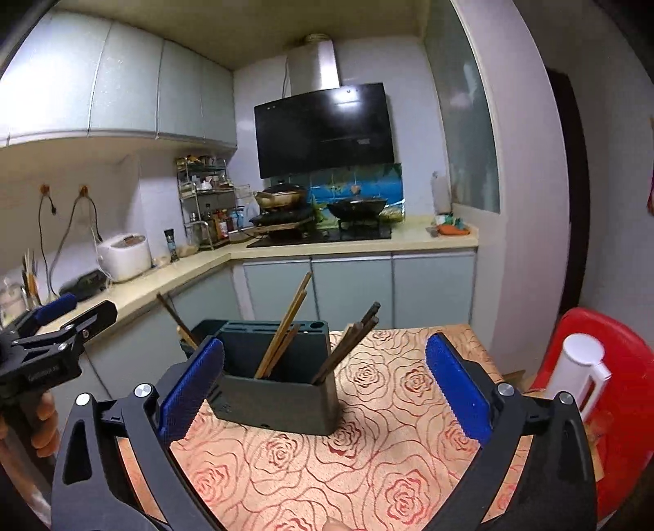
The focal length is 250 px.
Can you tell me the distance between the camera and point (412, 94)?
4.094ft

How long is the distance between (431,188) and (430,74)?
80.3 cm

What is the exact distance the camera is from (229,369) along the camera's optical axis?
353mm

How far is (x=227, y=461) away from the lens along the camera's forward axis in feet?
0.868

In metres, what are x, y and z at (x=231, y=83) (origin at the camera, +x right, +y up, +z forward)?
(-0.711, 1.405, 1.431)

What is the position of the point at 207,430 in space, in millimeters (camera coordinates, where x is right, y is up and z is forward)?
(-194, -270, 321)

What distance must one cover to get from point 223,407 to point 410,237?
996mm

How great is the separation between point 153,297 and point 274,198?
0.790 metres

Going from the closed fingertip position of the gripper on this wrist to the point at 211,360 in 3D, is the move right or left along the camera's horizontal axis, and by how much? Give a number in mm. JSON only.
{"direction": "left", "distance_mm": 51}

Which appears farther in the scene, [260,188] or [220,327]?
[260,188]

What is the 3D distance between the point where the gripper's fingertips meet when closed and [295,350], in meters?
0.206

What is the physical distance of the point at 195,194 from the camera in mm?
1278

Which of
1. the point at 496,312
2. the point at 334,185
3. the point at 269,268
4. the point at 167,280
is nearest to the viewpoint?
the point at 496,312

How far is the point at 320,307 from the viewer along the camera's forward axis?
47.66 inches

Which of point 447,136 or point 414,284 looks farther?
point 447,136

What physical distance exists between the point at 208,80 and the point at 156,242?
1.122 metres

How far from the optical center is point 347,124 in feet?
4.278

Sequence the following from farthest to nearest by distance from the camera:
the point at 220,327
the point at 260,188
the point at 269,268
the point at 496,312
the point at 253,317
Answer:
the point at 260,188 → the point at 253,317 → the point at 269,268 → the point at 496,312 → the point at 220,327

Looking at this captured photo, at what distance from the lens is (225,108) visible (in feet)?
4.679

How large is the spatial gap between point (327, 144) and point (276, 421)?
1429 mm

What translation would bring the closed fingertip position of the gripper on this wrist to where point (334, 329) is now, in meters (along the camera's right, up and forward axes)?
(0.047, -0.270, 1.099)

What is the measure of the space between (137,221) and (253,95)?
1.176 m

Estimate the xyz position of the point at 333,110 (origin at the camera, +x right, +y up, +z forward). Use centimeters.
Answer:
(5.3, 94.1, 128.8)

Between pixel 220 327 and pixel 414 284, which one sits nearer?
pixel 220 327

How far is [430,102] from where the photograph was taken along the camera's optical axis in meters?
1.236

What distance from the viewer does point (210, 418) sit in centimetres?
34.9

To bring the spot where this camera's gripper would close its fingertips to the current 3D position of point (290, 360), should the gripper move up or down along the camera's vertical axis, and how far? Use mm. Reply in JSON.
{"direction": "down", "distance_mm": 89}
